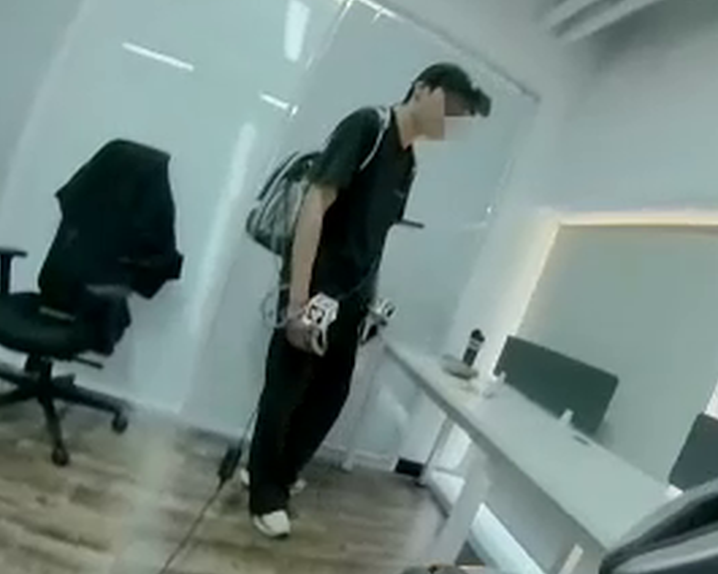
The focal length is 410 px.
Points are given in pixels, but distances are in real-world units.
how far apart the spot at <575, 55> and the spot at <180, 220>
~2.38 m
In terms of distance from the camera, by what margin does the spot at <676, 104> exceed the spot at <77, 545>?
~0.56 m
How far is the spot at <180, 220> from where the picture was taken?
~1.91 m
